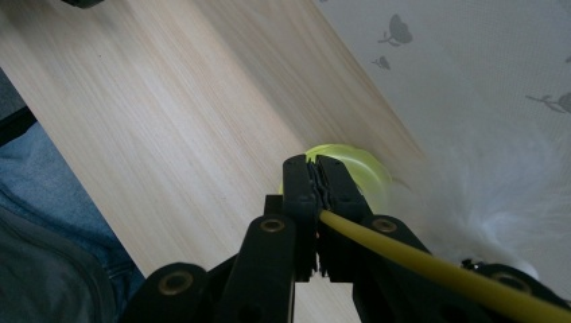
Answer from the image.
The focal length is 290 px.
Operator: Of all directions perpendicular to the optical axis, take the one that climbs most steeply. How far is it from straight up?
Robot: 87°.
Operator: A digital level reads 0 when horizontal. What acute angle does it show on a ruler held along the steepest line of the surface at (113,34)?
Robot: 0°.
